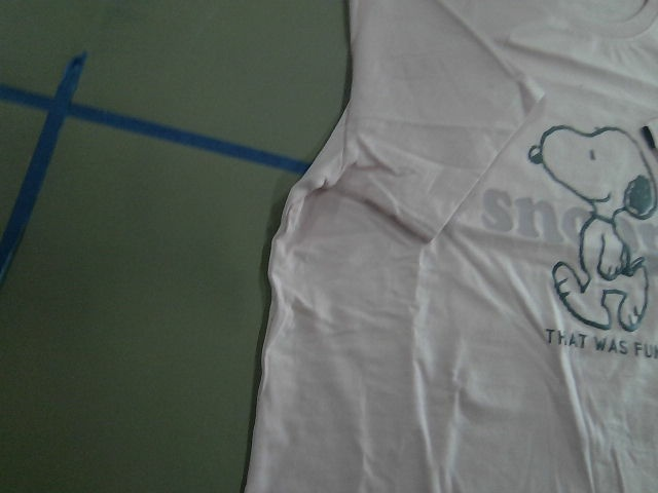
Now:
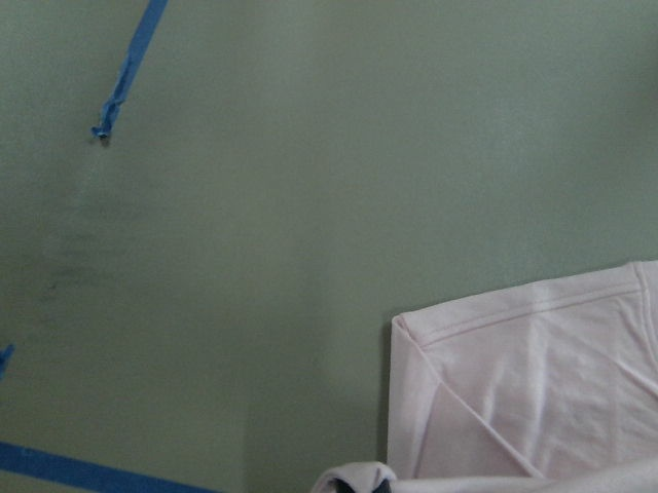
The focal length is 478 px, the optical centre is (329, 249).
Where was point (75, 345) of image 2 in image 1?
[130, 55]
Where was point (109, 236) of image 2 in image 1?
out of view
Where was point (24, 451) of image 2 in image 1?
[104, 114]
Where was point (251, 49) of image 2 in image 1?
out of view
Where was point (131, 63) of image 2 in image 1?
out of view
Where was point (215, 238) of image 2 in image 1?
out of view
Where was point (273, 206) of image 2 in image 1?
out of view
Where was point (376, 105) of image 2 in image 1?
out of view
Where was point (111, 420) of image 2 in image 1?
[160, 101]
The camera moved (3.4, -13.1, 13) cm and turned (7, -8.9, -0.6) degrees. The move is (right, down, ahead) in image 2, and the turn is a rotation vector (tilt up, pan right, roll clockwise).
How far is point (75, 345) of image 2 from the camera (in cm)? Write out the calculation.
In image 1: (130, 55)
Lens distortion: small
Corrected for the turn = (130, 55) rotated by (-7, 8.9, 0.6) degrees = (220, 126)
Parallax in y = 126 − 345 = -219 px
Pixels from centre = 126 − 249 = -123 px
Depth = (focal length × move down − pixels from centre × move ahead) / parallax = (478 × (-13.1) − (-123) × 13) / (-219) = (-6261.8 − (-1599)) / (-219) = -4662.8 / (-219) = 21.3 cm
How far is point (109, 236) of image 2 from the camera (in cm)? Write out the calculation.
In image 1: out of view, so can't triangulate
Depth by eye ≈ 22.8 cm
